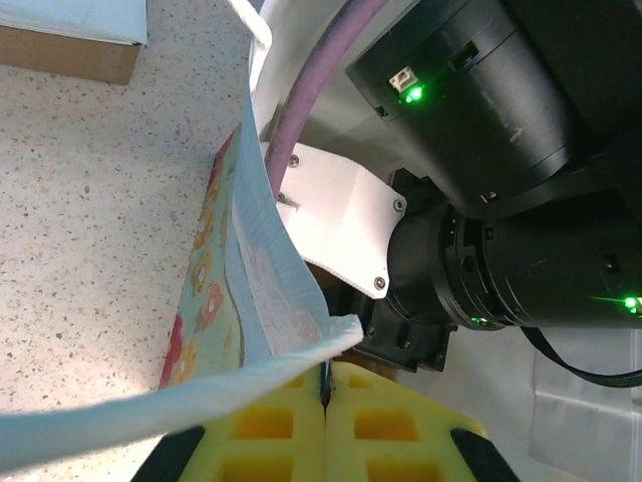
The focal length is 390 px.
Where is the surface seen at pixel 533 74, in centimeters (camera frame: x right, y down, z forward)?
(4.8, -3.8, 8.8)

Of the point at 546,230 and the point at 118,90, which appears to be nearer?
the point at 546,230

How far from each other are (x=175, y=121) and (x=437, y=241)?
0.262m

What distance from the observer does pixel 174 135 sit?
0.326m

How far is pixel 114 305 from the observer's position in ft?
0.945

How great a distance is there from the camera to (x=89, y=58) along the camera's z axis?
0.873 feet

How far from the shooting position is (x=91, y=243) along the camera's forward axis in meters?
0.284

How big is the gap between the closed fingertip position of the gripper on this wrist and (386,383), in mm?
20

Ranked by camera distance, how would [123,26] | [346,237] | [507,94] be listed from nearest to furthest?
[507,94], [346,237], [123,26]

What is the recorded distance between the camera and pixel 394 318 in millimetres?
184

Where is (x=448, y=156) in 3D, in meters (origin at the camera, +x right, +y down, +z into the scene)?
(0.035, -0.023, 0.106)

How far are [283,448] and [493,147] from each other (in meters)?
0.085

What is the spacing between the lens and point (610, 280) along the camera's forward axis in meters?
0.108

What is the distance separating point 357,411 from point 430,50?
0.077 metres

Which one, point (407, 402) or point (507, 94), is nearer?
point (407, 402)

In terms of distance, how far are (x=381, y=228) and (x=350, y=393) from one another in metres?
0.115

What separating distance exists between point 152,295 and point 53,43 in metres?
0.182

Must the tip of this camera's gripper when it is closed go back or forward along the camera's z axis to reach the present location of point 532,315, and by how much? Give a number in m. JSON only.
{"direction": "forward", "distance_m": 0.039}

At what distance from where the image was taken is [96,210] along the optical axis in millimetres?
288

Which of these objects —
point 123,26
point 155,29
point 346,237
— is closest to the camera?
point 346,237

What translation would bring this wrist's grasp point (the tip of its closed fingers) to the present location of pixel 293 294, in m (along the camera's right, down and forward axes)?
(-0.008, -0.021, 0.005)

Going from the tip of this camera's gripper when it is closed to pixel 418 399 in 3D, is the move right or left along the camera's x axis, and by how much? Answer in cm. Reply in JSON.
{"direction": "right", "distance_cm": 1.7}

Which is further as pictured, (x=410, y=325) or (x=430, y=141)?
(x=410, y=325)

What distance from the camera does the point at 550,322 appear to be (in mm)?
131

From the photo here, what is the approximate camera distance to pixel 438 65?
8.9cm

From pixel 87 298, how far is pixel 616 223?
307mm

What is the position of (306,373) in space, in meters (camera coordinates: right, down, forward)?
(-0.003, 0.028, 0.082)
